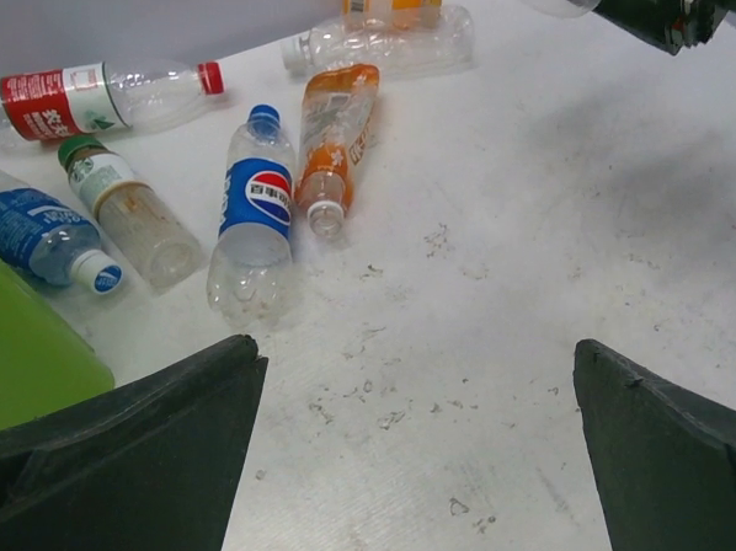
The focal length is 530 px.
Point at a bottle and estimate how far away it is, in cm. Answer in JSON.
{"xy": [104, 96], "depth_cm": 50.1}
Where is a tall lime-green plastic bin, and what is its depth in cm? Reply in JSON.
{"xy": [6, 367], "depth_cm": 30.6}
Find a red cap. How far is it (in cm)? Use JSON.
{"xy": [208, 70], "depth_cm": 53.7}
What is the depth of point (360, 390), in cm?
41.4
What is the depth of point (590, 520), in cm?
37.0
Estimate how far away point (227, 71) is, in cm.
60.0
